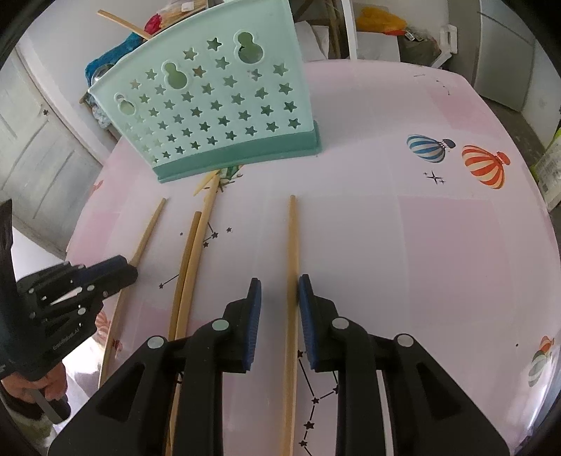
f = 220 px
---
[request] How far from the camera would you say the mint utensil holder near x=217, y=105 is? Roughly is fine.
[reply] 14 cm
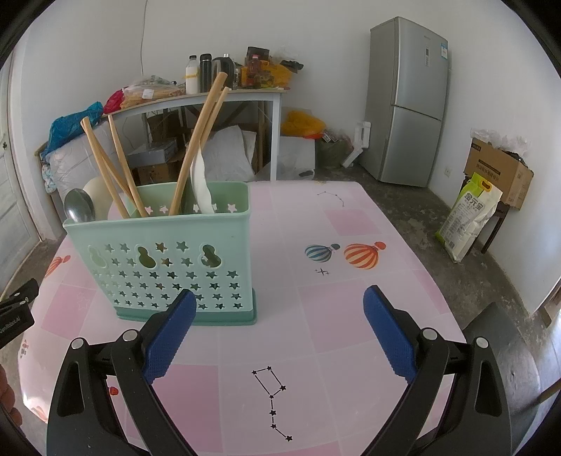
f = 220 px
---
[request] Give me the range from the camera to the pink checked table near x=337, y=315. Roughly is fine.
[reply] 24 cm
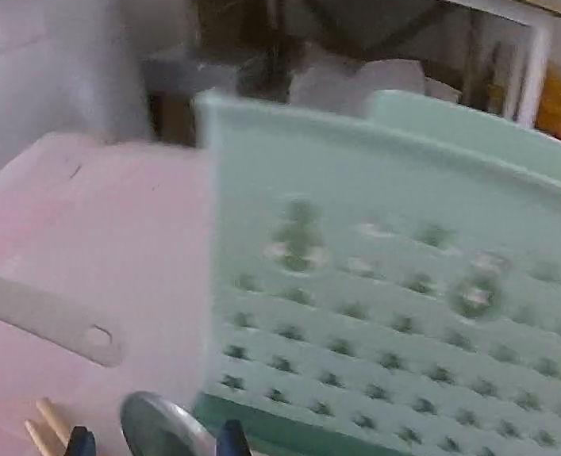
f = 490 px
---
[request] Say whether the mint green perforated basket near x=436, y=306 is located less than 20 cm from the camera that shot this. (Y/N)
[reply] Y
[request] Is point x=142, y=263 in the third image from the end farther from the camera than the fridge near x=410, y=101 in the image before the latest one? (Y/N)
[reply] N
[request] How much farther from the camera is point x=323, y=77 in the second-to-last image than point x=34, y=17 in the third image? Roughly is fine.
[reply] 89 cm
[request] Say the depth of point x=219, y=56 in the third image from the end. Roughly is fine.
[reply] 11 cm
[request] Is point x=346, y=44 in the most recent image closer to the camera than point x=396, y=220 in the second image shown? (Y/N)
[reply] N
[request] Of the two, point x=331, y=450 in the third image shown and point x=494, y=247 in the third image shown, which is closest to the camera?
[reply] Point x=494, y=247 in the third image shown
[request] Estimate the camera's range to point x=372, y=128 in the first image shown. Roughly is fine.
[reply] 18 cm
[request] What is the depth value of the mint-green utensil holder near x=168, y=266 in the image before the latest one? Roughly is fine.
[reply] 17 cm
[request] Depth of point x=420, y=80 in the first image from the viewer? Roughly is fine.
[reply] 22 cm
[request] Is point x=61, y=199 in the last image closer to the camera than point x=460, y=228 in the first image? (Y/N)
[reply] N
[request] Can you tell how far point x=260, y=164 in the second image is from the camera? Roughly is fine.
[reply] 165 cm
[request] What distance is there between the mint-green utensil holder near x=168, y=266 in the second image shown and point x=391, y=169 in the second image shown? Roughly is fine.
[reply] 201 cm
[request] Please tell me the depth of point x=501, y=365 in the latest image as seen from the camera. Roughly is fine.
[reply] 15 cm
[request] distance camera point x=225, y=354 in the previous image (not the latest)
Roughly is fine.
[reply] 19 cm
